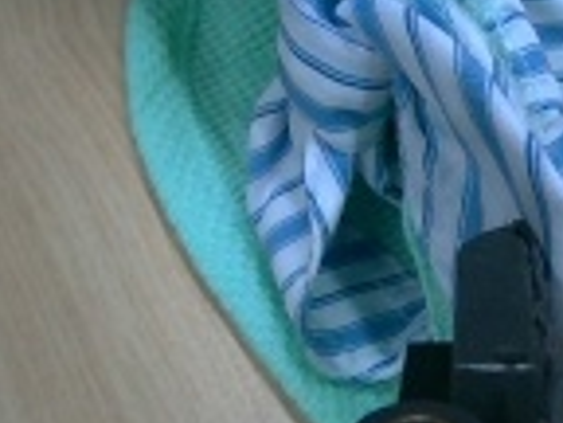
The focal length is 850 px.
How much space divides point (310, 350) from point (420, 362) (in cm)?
6.8

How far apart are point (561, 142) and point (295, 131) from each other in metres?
0.040

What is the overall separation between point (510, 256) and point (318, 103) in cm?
3.5

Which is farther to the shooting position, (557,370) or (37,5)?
(37,5)

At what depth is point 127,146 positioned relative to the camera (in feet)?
0.582

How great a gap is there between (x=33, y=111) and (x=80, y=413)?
6.1 centimetres

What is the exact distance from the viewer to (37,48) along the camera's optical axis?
0.621ft

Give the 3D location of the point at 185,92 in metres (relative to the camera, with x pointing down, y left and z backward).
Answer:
(-0.024, 0.018, -0.180)

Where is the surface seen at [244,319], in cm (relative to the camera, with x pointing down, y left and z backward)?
(1.9, 0.6, -15.8)

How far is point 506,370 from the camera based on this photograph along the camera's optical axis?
71 mm

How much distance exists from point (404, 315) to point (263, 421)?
0.031m

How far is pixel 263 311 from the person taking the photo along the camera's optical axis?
0.158 m

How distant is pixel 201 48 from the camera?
184mm

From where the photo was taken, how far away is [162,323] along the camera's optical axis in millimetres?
161

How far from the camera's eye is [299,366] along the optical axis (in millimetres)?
152

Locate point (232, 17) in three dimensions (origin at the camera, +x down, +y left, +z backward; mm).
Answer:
(-40, 9, -185)

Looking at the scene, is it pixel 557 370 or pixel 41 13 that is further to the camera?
pixel 41 13

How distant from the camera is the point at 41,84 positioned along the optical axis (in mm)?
185

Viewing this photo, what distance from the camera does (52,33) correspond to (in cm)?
19.1
